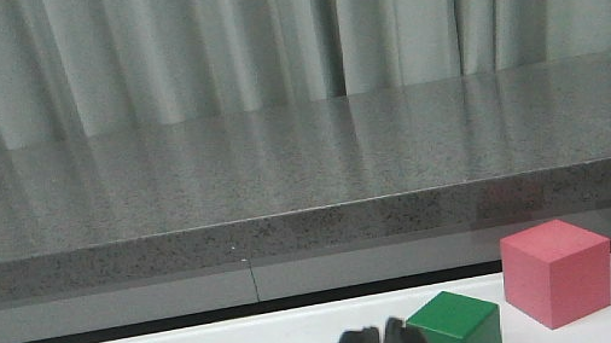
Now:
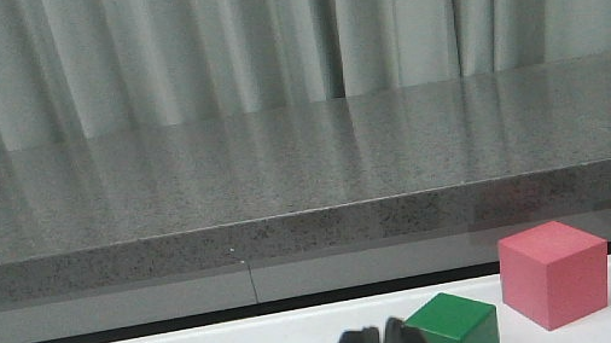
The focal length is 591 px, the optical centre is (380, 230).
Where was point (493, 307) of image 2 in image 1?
[496, 306]
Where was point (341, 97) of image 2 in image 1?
[341, 95]
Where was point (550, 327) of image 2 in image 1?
[552, 326]
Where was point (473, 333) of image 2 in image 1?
[476, 332]
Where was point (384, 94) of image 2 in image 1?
[385, 93]
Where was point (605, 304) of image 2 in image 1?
[608, 303]
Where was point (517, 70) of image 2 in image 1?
[518, 69]
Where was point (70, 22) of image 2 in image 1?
[71, 20]
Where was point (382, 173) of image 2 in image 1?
[383, 171]
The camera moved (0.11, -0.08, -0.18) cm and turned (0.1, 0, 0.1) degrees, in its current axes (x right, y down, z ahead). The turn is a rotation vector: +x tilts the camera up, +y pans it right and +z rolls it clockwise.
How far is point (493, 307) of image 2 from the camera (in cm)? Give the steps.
In image 1: (496, 306)
Lens distortion: small
Without the rotation = (496, 306) rotated by (-0.1, 0, -0.1) degrees = (496, 307)
Disparity in x = 496 - 493 = 3 px, too small to triangulate
Estimated depth ≈ 42.1 cm
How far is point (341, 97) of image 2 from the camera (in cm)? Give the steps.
In image 1: (341, 95)
Lens distortion: small
Without the rotation = (341, 95) rotated by (-0.1, 0, -0.1) degrees = (341, 96)
Disparity in y = 96 - 97 = -1 px, too small to triangulate
Estimated depth ≈ 115.0 cm
